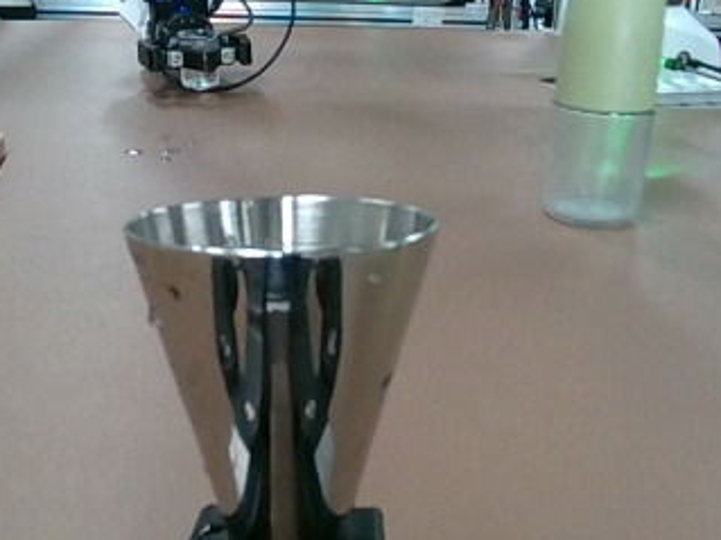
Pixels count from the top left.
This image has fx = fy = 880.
- Between the shiny steel conical jigger at (276, 355) and the spot at pixel (215, 538), what's the distance (m)?
- approx. 0.047 m
- From the camera's point of view, which is nearer: the spot at pixel (333, 430) or the spot at pixel (215, 538)?
- the spot at pixel (333, 430)
- Length of the straight line joining the spot at pixel (532, 267) and the spot at pixel (360, 349) (m)?
- approx. 0.439 m
- Check whether the distance from the camera to the shiny steel conical jigger at (276, 355) is below 0.085 m.
- no
- How far is the spot at pixel (360, 349) from where the picture was taken (m)?
- approx. 0.123 m
